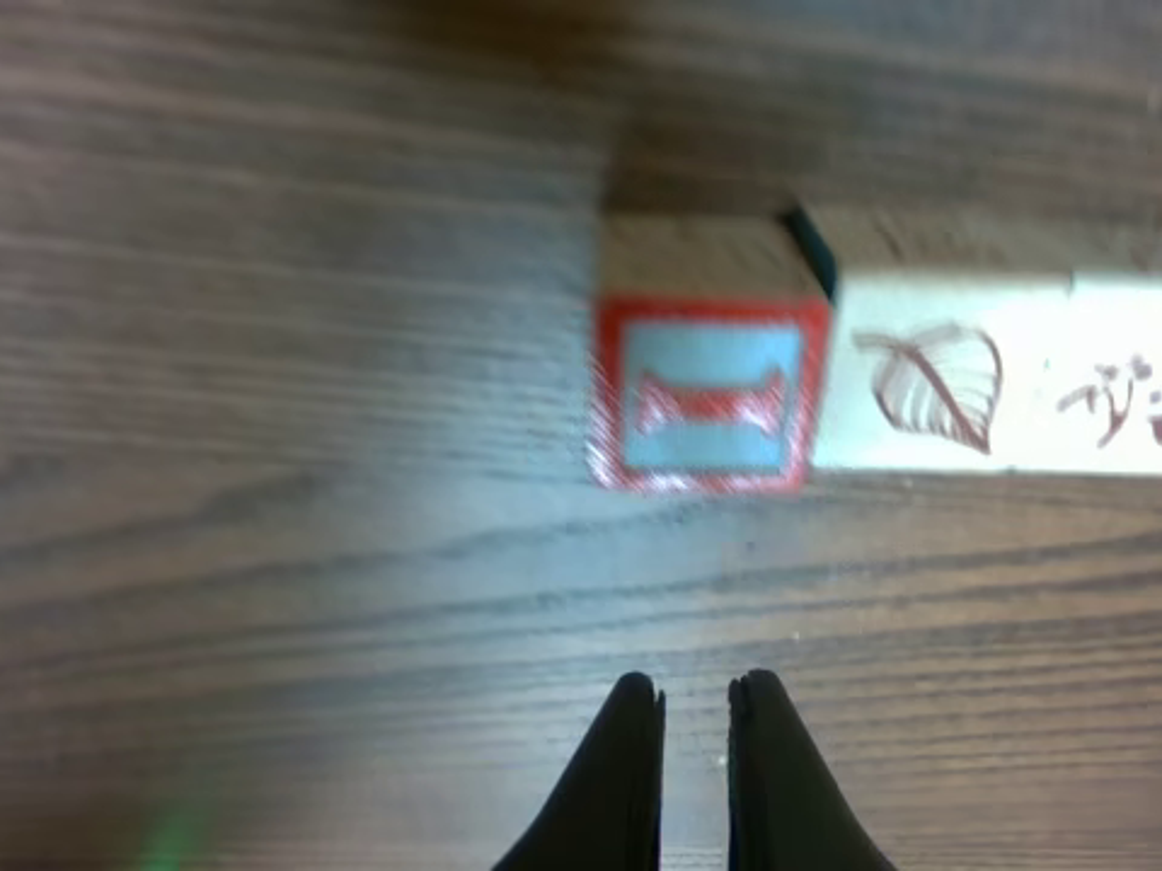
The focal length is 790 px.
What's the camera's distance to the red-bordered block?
0.10 meters.
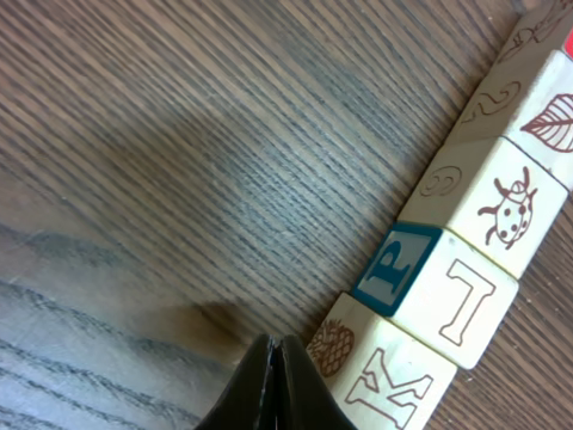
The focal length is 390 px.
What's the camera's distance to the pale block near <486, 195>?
0.11 meters.
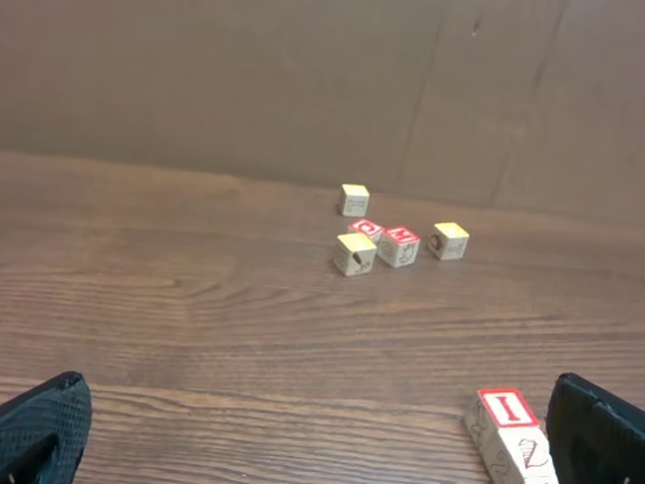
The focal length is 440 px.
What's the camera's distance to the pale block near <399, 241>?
0.45 meters.
